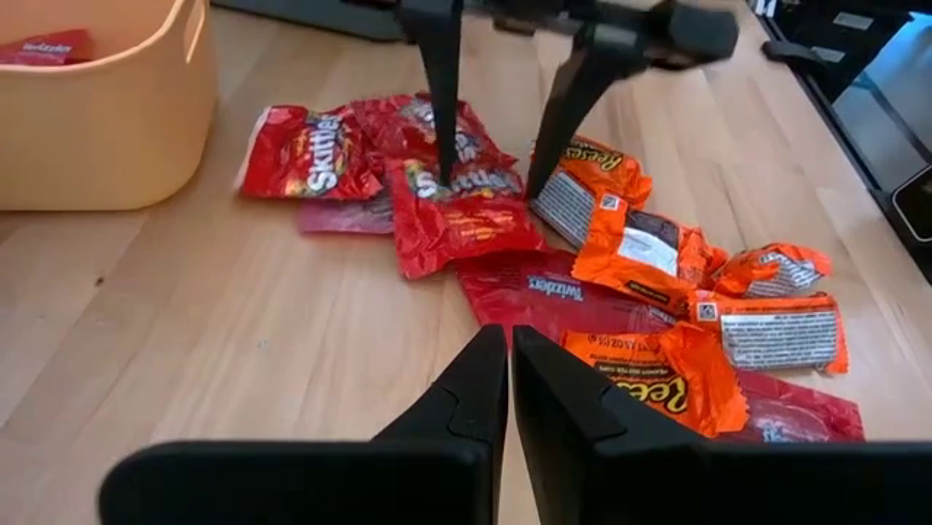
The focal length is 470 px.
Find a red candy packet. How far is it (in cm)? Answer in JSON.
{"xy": [306, 162], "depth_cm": 23.6}
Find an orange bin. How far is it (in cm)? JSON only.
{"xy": [105, 118], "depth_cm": 17.0}
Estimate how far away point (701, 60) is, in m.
0.21
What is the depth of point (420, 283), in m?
0.22
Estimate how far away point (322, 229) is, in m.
0.23
